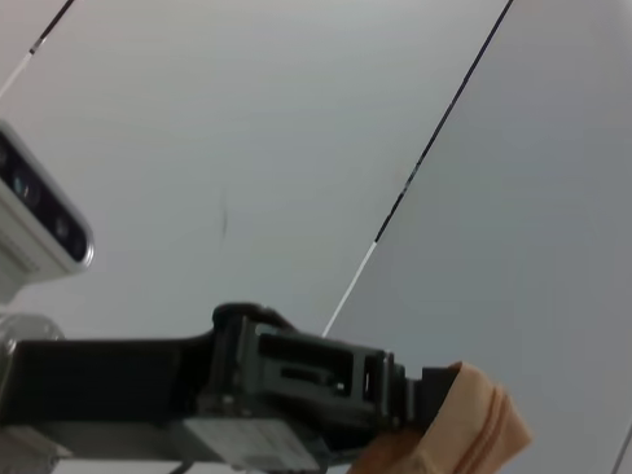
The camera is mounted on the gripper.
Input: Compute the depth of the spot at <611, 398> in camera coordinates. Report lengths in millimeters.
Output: Approximately 551 millimeters.
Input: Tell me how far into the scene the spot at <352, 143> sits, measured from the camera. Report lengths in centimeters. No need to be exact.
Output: Somewhere near 85 centimeters.
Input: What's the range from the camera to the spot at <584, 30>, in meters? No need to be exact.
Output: Maybe 0.77 meters.
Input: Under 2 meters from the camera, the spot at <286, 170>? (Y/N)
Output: Y
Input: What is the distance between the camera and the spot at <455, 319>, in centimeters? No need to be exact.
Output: Around 69 centimeters.
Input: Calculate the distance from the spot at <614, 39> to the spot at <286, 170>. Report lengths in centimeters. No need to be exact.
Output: I'd say 35 centimeters.
